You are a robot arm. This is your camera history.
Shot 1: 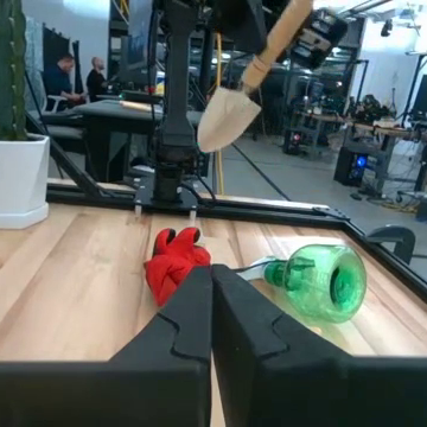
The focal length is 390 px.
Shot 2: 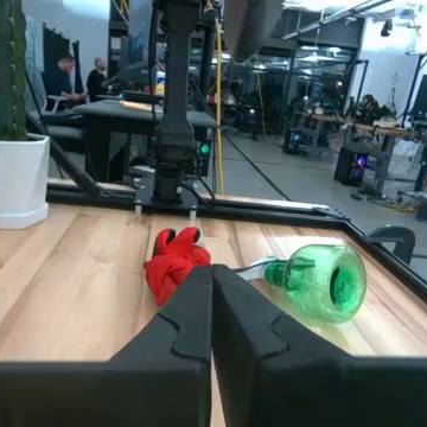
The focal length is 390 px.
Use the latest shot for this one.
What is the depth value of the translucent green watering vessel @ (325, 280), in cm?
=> 41.7 cm
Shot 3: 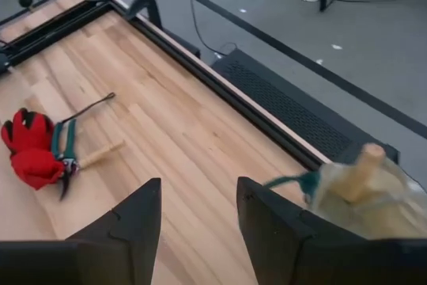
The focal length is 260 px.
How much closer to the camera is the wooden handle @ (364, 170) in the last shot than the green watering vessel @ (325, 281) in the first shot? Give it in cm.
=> 15.8 cm
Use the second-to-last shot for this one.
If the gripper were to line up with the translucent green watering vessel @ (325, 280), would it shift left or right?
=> Right
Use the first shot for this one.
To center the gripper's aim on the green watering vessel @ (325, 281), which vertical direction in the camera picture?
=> Down
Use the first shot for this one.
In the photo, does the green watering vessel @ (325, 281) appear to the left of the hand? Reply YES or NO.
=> NO
